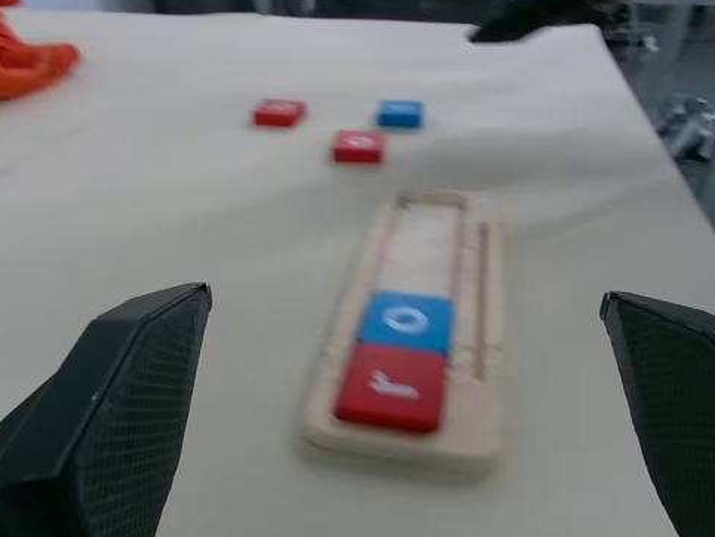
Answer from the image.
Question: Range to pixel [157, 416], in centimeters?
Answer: It's about 7.6 cm away.

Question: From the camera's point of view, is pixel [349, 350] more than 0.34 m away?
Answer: no

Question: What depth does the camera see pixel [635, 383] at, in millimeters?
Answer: It's 92 mm away.

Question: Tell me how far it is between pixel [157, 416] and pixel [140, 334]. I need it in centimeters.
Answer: roughly 1.2 cm

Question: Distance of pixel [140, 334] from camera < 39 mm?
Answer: no

